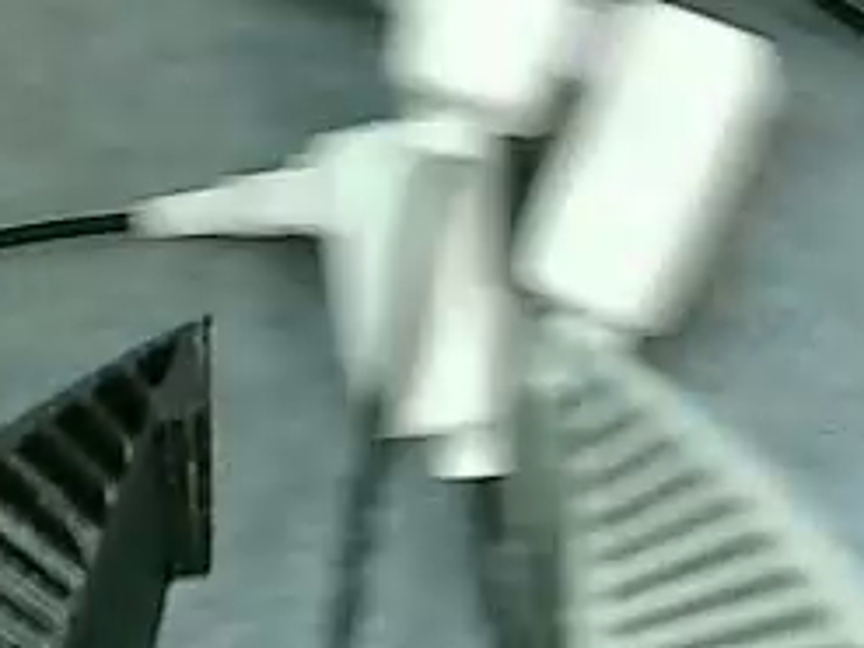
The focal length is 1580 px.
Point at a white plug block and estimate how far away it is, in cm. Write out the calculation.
Position in the image: (641, 183)
Edge pixels: (559, 137), (737, 201)
Apparent span = √((737 - 559)² + (201 - 137)²) = 189 px
Physical span ≈ 3.0 cm
Distance from the camera = focal length · physical span / apparent span = 1580 · 3.0 / 189 = 25.1 cm
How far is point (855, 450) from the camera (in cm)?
24.5
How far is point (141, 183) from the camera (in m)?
0.29
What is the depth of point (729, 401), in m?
0.25
